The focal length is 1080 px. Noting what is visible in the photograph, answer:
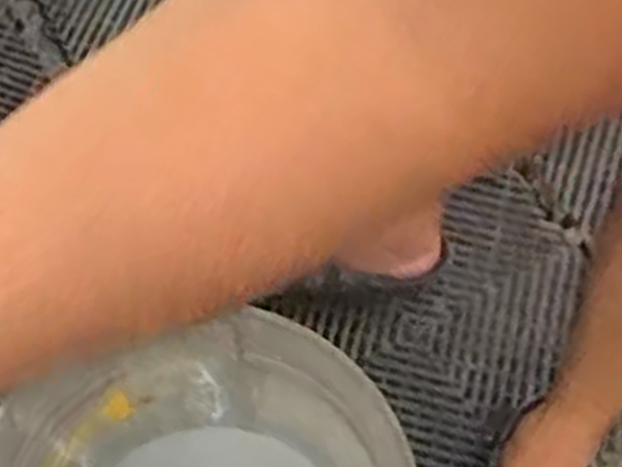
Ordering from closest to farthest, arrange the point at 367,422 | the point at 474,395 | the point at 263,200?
the point at 263,200
the point at 367,422
the point at 474,395

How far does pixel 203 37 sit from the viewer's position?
25.9cm

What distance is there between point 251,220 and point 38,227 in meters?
0.057

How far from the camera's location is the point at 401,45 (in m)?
0.230

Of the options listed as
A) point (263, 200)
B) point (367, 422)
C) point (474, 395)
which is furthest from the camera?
point (474, 395)

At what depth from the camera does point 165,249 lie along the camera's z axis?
25.9 cm

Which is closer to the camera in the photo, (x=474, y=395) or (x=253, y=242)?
(x=253, y=242)

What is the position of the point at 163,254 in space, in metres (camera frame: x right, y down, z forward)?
(-0.036, 0.005, 0.260)

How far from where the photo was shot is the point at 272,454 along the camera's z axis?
3.195 feet

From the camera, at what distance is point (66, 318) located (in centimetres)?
27.4

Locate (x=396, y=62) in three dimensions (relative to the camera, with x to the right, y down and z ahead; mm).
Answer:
(17, -35, 231)

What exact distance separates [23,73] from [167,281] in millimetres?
1041

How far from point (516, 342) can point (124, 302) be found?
2.718 ft

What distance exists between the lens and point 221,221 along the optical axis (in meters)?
0.252

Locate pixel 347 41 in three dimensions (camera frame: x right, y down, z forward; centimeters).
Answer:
(0.7, -4.0, 23.7)

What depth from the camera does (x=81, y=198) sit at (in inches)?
10.33

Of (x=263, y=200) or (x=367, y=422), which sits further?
(x=367, y=422)

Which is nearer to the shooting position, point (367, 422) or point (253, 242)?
point (253, 242)

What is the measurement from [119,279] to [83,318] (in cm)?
1.7

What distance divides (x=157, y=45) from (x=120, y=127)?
2.4cm

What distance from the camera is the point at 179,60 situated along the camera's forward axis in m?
0.262

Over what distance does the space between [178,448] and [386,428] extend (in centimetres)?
28.0

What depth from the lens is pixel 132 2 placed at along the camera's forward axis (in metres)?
1.276
